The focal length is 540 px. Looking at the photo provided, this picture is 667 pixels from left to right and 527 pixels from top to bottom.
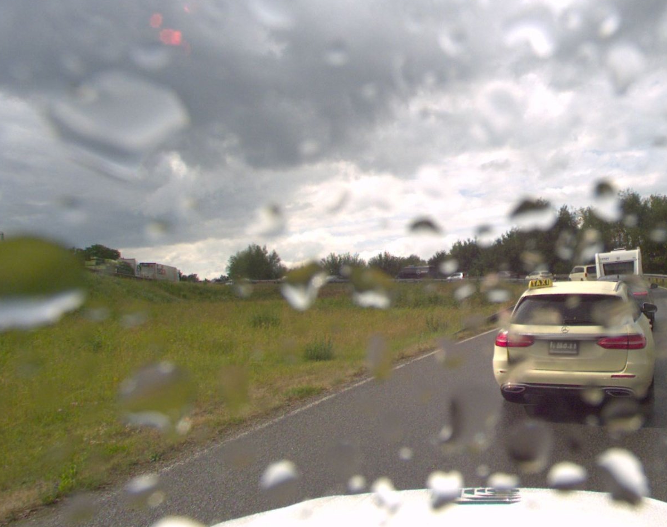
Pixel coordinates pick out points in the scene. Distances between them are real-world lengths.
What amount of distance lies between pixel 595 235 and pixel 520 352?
6625cm

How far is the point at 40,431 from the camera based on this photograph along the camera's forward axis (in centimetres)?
738

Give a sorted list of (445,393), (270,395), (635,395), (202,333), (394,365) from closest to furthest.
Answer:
(635,395) → (445,393) → (270,395) → (394,365) → (202,333)

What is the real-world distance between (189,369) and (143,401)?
95.7 inches

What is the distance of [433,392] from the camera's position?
283 inches

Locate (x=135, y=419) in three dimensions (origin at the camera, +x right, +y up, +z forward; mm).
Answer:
(-2307, -1916, 7472)

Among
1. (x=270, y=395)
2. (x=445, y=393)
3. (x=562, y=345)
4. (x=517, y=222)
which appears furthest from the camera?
(x=517, y=222)

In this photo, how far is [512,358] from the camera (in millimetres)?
5568

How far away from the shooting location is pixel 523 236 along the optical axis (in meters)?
72.8

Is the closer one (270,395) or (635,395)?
(635,395)

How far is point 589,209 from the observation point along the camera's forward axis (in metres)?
70.5

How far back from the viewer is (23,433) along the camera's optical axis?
7393mm

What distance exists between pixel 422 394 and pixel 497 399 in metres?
1.68

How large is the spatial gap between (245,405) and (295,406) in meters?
0.88

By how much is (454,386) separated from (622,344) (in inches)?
117

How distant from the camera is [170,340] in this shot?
1643cm

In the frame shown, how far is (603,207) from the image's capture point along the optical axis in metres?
64.4

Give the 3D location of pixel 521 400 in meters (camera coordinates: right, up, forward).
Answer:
(2.01, -1.44, 5.42)

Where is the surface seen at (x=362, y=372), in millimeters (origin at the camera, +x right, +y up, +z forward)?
(581, -1823, 9304)

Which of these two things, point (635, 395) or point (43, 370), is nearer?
point (635, 395)

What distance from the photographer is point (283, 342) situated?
53.6ft

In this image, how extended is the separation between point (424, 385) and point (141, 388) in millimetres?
4556

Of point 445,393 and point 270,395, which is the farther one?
point 270,395
